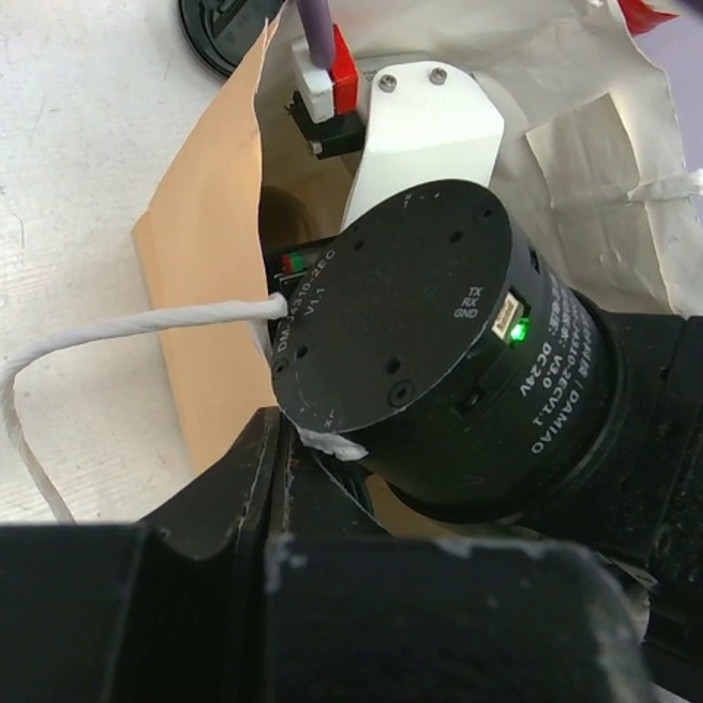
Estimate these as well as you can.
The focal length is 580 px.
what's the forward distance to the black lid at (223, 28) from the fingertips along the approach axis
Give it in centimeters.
33.3
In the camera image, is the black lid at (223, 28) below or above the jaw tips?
above
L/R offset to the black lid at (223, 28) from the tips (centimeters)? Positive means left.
5.2
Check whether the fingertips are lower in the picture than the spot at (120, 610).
no
